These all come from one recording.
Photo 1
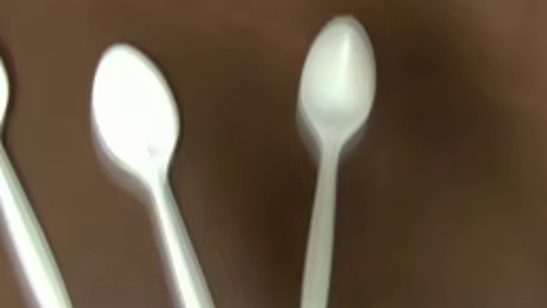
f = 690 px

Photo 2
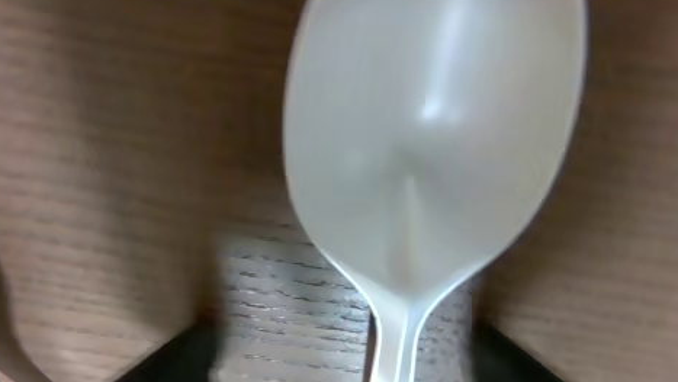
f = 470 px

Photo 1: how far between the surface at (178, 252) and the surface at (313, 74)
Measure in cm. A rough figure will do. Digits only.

11

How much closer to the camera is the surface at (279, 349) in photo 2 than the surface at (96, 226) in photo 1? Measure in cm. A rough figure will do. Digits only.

24

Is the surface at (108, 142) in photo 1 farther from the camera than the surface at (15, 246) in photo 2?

yep

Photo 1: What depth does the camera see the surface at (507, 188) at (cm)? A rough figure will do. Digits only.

34

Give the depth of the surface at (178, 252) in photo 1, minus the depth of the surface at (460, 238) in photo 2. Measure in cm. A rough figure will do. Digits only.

26

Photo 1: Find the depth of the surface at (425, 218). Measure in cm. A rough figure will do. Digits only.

34

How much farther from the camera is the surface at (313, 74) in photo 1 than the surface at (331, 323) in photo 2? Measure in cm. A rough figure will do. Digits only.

26

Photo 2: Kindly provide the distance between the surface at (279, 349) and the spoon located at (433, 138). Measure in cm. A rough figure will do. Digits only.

6

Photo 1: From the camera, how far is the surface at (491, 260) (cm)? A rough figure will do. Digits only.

33

